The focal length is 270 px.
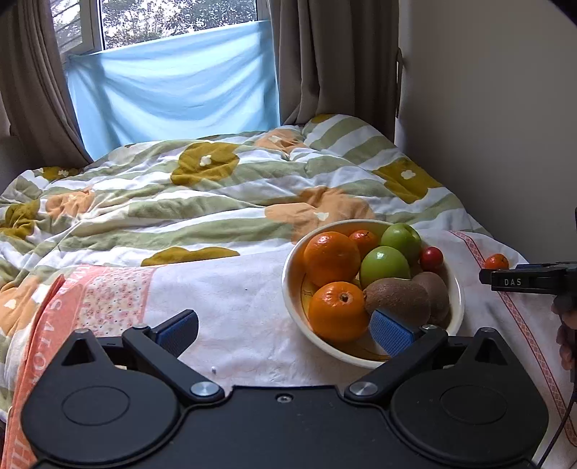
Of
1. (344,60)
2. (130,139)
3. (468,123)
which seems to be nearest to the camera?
(468,123)

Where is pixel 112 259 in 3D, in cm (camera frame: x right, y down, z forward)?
(-47.1, 2.6, 63.1)

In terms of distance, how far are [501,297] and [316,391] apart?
13.99 inches

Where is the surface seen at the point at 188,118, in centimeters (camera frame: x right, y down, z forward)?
(-52.2, -72.0, 127.7)

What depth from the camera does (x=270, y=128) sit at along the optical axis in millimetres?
1393

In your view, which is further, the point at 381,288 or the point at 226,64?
the point at 226,64

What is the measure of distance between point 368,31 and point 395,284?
4.377 feet

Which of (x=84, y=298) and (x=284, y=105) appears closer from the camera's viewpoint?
(x=84, y=298)

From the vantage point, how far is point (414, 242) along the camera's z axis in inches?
11.15

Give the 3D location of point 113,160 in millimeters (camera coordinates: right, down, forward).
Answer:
(-820, -432, 1049)

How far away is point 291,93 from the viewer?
1111 millimetres

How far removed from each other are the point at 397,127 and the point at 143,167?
1.26m

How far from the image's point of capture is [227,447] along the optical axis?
1.69 inches

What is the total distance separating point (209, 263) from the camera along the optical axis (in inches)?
13.87

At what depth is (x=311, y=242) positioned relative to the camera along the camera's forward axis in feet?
0.94

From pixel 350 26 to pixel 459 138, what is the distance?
690 mm

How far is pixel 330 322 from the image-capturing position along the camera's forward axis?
227 millimetres

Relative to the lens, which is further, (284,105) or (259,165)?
(284,105)

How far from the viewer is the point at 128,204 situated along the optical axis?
2.485ft

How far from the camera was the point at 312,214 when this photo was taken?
0.69 metres

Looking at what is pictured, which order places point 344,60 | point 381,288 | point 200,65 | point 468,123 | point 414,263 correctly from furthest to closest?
point 200,65
point 344,60
point 468,123
point 414,263
point 381,288

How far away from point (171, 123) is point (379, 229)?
137.2 cm

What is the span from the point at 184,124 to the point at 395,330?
1511 mm
